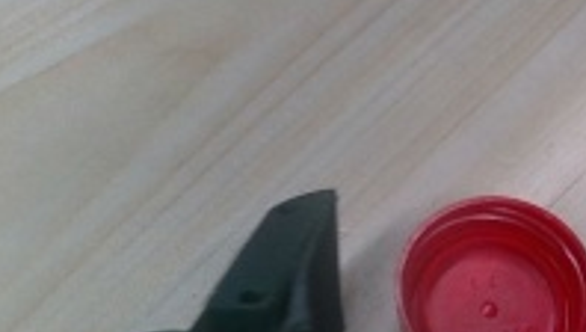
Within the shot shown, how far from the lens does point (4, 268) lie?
12.8 centimetres

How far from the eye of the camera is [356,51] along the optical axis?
14.2 cm

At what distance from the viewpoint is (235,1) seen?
153 millimetres

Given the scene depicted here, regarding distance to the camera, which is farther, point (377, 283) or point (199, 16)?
point (199, 16)

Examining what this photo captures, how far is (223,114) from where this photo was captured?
0.138 meters

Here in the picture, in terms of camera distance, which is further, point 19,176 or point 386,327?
point 19,176

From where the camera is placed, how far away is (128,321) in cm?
11.9

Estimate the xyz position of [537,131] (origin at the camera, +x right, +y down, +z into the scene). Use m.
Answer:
(0.050, -0.007, 0.126)

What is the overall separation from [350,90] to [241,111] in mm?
23

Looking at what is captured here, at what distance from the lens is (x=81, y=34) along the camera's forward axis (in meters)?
0.153

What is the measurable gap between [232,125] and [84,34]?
4.2cm

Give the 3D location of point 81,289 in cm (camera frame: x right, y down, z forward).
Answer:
(-3.7, 2.2, 12.3)

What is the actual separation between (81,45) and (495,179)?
93mm

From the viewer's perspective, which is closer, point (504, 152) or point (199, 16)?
point (504, 152)

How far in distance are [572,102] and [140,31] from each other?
95 millimetres

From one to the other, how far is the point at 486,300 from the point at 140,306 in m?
0.061

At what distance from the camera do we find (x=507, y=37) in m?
0.139

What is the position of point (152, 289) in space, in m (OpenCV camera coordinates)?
(-0.024, 0.022, 0.121)

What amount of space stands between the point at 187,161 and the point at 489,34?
2.77 inches

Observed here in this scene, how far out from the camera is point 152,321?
11.8 centimetres

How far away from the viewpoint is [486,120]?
5.08 inches
